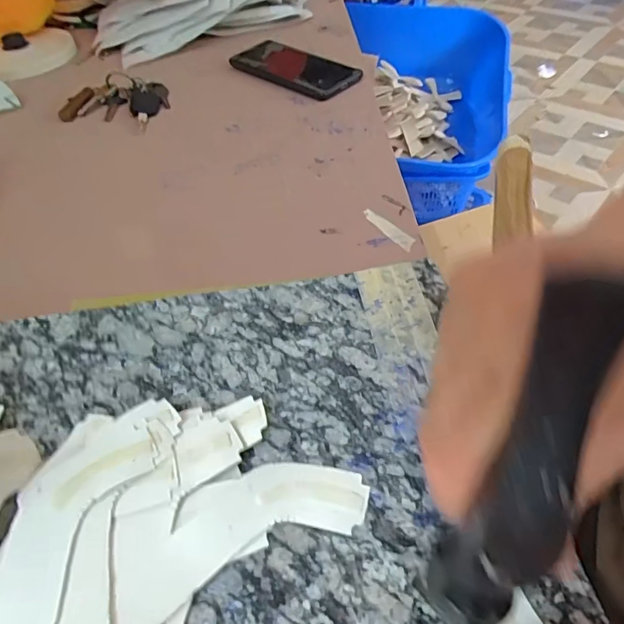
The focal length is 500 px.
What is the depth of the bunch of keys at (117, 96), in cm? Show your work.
Edge pixels: (67, 98), (170, 108)
True size ≈ 12.1 cm
Size in the image = sqrt((170 - 67)^2 + (108 - 98)^2) = 103 px
Depth = focal length * true size / size in the image = 500 * 12.1 / 103 = 58.7 cm
